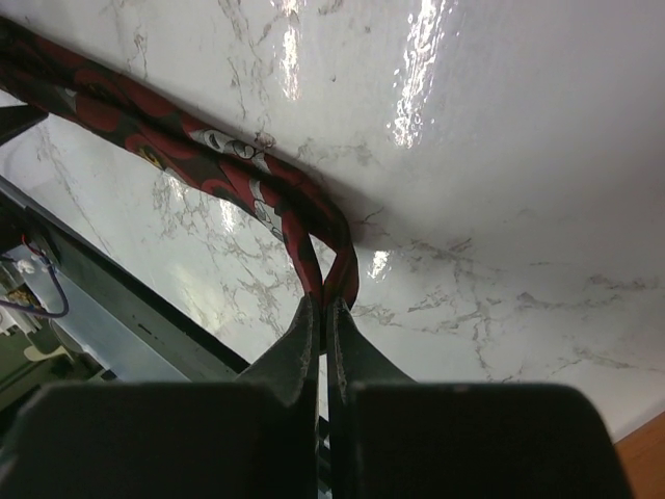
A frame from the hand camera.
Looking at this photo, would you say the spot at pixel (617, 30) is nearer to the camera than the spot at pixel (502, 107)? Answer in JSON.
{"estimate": true}

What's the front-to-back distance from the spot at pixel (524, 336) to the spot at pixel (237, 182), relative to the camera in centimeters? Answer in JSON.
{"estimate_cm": 4}

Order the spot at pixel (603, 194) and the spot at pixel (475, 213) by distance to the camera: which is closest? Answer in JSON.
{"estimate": "spot at pixel (603, 194)"}

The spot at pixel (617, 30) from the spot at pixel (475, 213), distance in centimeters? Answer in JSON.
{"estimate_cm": 6}

